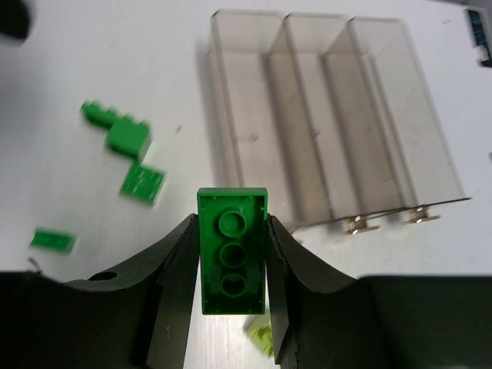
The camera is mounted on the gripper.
To set a sponge in the same half of the image as the small green brick located at (47, 238), should the robot put it in the right or left half? Answer in JSON.
Answer: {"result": "left"}
To get the small green brick located at (47, 238) sliding toward the square green brick located at (142, 184), which side of it do I hit, right or left, camera view? Answer in JSON.
Answer: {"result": "left"}
